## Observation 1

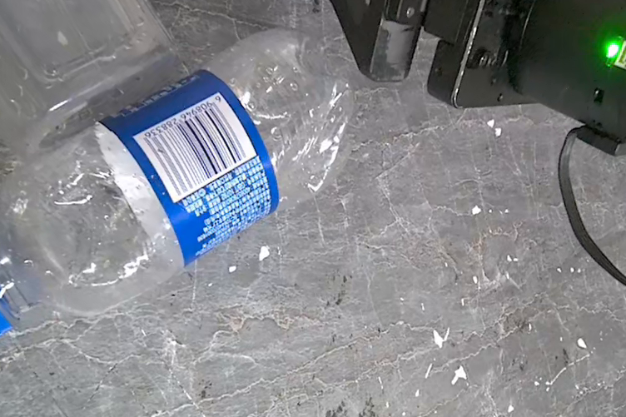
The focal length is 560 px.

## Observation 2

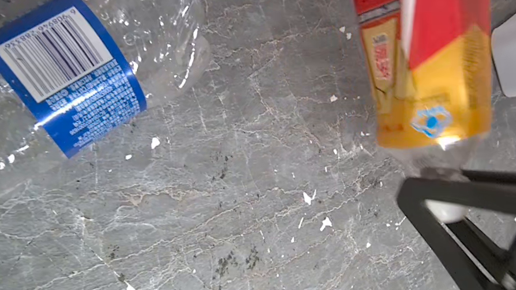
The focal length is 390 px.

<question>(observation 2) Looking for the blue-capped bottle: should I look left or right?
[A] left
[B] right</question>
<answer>[A] left</answer>
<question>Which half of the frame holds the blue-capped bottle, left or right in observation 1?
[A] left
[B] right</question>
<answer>[A] left</answer>
